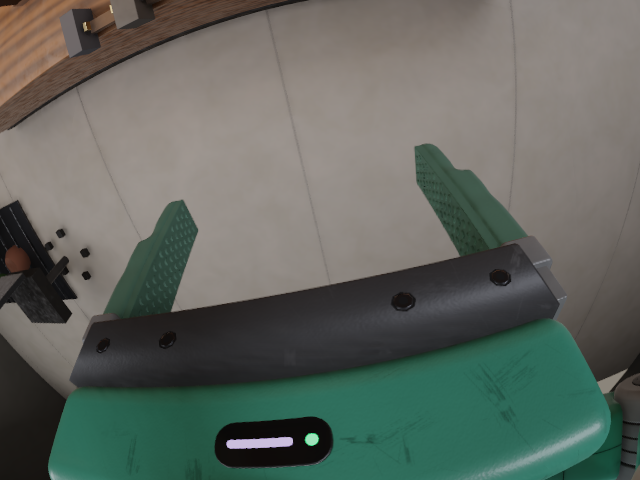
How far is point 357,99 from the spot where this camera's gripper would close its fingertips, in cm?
150.6

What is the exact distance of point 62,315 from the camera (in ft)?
5.580

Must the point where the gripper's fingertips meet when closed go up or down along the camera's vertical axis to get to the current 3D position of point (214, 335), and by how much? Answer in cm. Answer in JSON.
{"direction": "down", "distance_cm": 4.4}

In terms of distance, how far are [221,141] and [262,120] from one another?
9.97 inches

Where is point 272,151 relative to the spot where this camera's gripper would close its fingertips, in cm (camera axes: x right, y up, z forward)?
(-23.8, 43.9, 150.8)

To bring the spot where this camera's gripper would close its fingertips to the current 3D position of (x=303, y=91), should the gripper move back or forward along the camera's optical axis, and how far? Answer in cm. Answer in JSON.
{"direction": "forward", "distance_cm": 132.5}

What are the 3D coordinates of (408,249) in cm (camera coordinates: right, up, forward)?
(55.2, -5.9, 199.2)

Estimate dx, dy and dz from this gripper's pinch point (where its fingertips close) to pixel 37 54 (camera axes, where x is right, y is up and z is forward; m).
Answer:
(-0.846, 0.538, 0.462)

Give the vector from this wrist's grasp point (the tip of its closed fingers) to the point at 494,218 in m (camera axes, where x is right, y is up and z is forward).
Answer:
(0.063, -0.017, -0.060)

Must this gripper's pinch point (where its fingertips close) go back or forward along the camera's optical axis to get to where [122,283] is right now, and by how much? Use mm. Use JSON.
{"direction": "back", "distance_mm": 45}

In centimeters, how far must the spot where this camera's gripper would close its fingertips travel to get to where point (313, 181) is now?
162.8

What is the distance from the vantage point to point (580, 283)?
215.0 centimetres

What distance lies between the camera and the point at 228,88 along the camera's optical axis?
1465mm

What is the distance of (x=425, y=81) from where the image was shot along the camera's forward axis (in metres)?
1.417

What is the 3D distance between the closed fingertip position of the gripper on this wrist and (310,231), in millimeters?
1787

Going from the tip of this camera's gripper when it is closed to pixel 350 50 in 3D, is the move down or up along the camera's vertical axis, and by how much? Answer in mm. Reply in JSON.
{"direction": "up", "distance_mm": 862}

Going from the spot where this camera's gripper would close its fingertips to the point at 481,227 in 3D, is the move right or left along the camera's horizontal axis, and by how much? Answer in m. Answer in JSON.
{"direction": "right", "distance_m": 0.058}

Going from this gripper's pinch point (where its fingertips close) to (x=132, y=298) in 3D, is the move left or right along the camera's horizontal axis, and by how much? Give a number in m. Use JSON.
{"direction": "left", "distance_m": 0.054}

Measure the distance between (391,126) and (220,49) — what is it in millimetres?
935

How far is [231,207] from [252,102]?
631 mm
